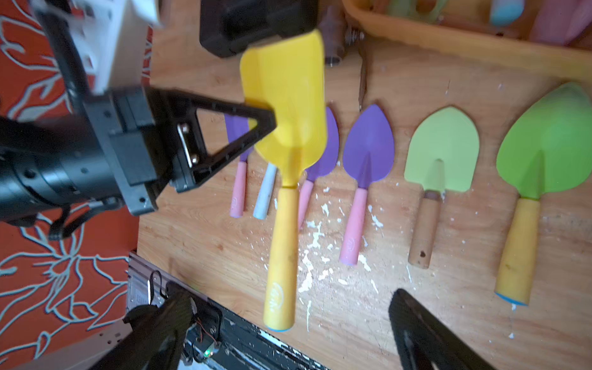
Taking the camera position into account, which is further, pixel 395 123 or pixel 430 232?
pixel 395 123

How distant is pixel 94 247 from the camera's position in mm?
582

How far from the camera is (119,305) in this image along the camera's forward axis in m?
0.66

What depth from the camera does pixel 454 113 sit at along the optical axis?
269 millimetres

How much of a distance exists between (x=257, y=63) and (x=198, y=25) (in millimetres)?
483

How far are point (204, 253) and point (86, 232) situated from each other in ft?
1.18

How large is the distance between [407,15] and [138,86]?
0.34m

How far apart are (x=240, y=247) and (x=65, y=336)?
571mm

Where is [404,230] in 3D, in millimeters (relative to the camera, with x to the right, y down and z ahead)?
(150, 58, 301)

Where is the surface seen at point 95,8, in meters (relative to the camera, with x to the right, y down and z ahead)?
(-0.119, -0.098, 0.121)

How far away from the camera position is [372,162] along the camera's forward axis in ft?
1.04

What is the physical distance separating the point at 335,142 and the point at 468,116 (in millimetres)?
169

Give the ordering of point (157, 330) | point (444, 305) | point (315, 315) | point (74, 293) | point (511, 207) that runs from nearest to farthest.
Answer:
1. point (157, 330)
2. point (511, 207)
3. point (444, 305)
4. point (315, 315)
5. point (74, 293)

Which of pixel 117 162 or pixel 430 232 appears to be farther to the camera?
pixel 430 232

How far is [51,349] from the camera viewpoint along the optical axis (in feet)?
1.77

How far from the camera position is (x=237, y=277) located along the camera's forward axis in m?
0.45

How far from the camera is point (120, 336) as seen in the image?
0.37 metres

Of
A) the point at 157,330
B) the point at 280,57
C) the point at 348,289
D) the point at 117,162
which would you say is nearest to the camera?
the point at 157,330

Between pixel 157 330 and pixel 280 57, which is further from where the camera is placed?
pixel 280 57

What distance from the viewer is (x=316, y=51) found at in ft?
0.50

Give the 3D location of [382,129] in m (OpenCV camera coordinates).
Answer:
(0.122, -0.074, 0.303)

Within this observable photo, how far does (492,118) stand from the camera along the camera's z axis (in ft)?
0.84

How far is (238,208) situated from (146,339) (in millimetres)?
347
